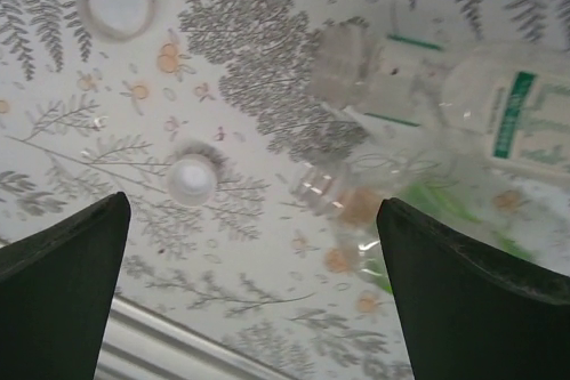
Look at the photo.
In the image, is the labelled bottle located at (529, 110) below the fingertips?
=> Nope
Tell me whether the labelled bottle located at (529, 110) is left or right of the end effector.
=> Right
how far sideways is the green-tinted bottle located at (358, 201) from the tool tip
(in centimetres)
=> Right: 6.4 cm
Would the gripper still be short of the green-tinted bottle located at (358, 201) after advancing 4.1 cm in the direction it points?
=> Yep
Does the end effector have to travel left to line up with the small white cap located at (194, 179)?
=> Yep
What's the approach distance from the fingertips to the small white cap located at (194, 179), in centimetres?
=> About 7.8 cm
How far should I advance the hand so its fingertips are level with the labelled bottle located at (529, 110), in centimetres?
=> About 6.0 cm
